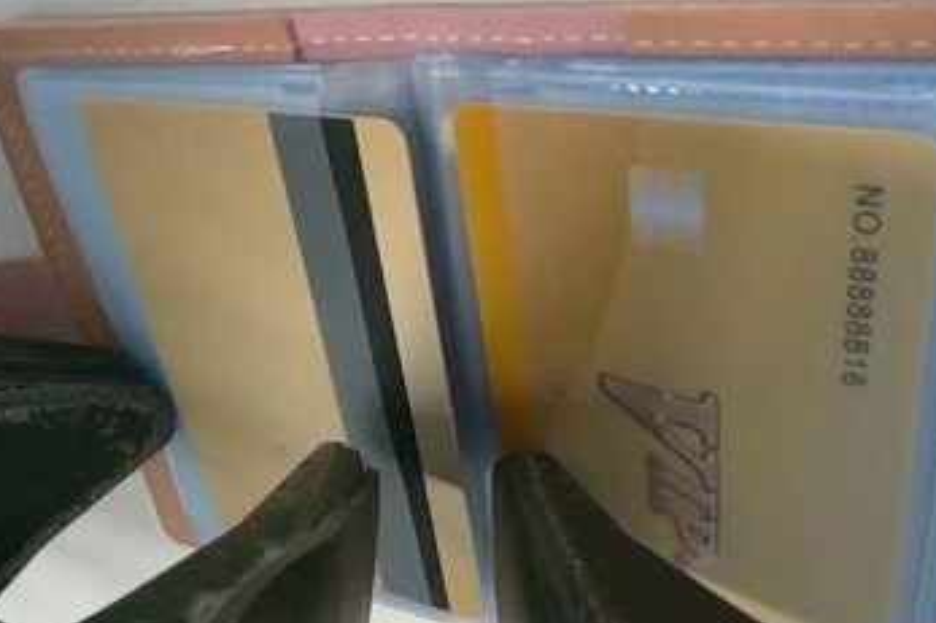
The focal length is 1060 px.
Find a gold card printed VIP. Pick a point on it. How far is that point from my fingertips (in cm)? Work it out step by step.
Where the fingertips would meet: at (434, 467), depth ≈ 14.9 cm
Gold card printed VIP: at (708, 289), depth ≈ 12.1 cm
Forward = object depth - fingertip depth = 12.1 - 14.9 = -2.8 cm
Right of the fingertips ≈ 3.2 cm
Down from the fingertips ≈ -2.4 cm
Total distance = sqrt(forward^2 + right^2 + down^2) = sqrt((-2.8)^2 + 3.2^2 + (-2.4)^2) = 4.9 cm
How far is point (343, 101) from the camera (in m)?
0.128
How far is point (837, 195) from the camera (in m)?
0.108
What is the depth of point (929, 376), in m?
0.115
